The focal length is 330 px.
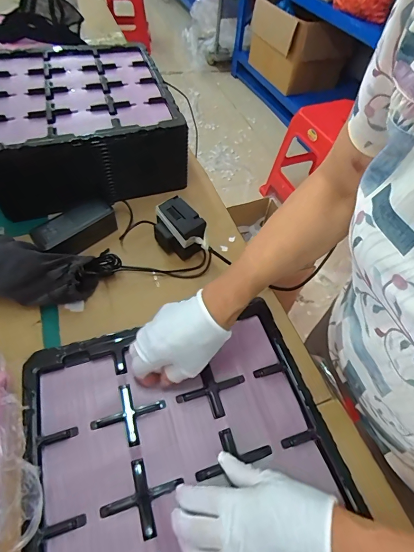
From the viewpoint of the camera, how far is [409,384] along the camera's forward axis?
25.8 cm

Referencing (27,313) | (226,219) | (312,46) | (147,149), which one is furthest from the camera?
(312,46)

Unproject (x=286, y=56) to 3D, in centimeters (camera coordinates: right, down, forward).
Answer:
(41.4, -115.3, 165.0)

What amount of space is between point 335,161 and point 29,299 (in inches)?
17.34

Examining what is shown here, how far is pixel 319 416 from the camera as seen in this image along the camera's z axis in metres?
0.43

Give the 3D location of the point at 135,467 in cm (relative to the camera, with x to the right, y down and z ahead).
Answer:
(-8.0, 20.8, 39.0)

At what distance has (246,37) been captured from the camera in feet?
6.92

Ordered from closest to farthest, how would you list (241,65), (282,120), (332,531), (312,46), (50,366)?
1. (332,531)
2. (50,366)
3. (312,46)
4. (282,120)
5. (241,65)

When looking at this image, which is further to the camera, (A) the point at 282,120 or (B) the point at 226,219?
(A) the point at 282,120

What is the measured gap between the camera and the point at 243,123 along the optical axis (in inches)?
78.73

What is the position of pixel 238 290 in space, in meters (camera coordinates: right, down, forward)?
(0.036, 0.015, 0.388)

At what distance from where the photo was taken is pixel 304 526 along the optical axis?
31.9 cm

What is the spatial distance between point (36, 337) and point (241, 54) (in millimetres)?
2425

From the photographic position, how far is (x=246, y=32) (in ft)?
6.81

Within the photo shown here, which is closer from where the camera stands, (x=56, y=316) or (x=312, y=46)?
(x=56, y=316)

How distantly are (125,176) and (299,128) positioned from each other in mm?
1088

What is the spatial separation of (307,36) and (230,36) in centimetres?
86.0

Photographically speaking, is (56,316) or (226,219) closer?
(56,316)

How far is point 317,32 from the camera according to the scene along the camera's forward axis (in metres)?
1.58

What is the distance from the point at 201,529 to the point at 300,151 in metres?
1.61

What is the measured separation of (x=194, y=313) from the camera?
39.6 centimetres

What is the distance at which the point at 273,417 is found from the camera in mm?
449

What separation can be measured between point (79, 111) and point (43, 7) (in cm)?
51.6
